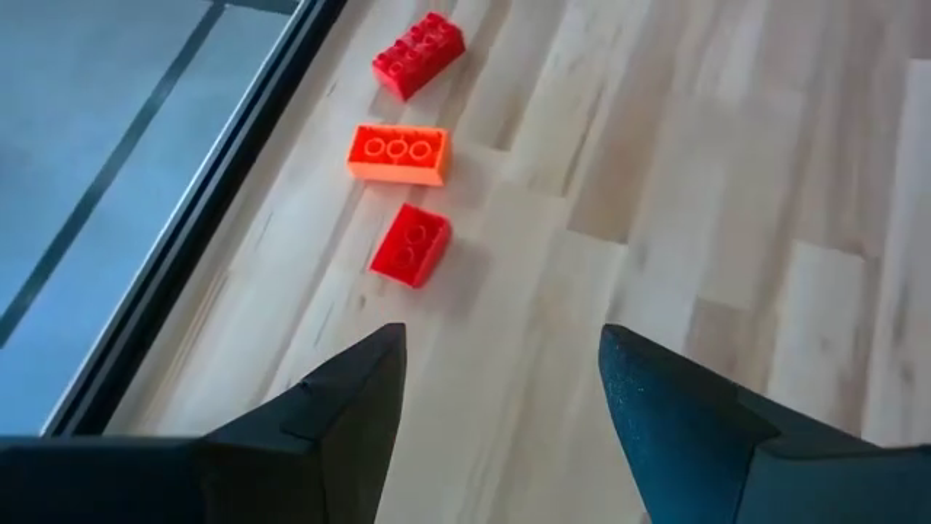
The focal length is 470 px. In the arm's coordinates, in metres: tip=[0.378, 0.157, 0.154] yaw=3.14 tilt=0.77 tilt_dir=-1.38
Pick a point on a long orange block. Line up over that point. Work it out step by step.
Long orange block: pixel (399, 153)
Going straight down, the gripper lands at: (544, 415)
Error right in the image ≈ -0.085 m
Error up in the image ≈ 0.170 m
Image right, in the arm's axes = (cos(yaw), sin(yaw)) = (cos(3.14), sin(3.14)) = (-1.000, 0.002)
Image up, in the arm's axes = (-sin(yaw), cos(yaw)) = (-0.002, -1.000)
Move = error right × image right + error up × image up = -0.085 × (-1.000, 0.002) + 0.170 × (-0.002, -1.000) = (0.085, -0.170) m
Target = tip + move = (0.378, 0.157) + (0.085, -0.170) = (0.463, -0.013) m
Length of the move = √(0.085² + (-0.170)²) = 0.190 m
Lined up before moving (within 0.02 m)? 0.190 ≥ 0.02, so no
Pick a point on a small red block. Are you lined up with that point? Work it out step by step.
Small red block: pixel (412, 248)
Going straight down, the gripper lands at: (544, 415)
Error right in the image ≈ -0.072 m
Error up in the image ≈ 0.097 m
Image right, in the arm's axes = (cos(yaw), sin(yaw)) = (cos(3.14), sin(3.14)) = (-1.000, 0.002)
Image up, in the arm's axes = (-sin(yaw), cos(yaw)) = (-0.002, -1.000)
Move = error right × image right + error up × image up = -0.072 × (-1.000, 0.002) + 0.097 × (-0.002, -1.000) = (0.072, -0.097) m
Target = tip + move = (0.378, 0.157) + (0.072, -0.097) = (0.450, 0.060) m
Length of the move = √(0.072² + (-0.097)²) = 0.121 m
Lined up (within 0.02 m)? 0.121 ≥ 0.02, so no
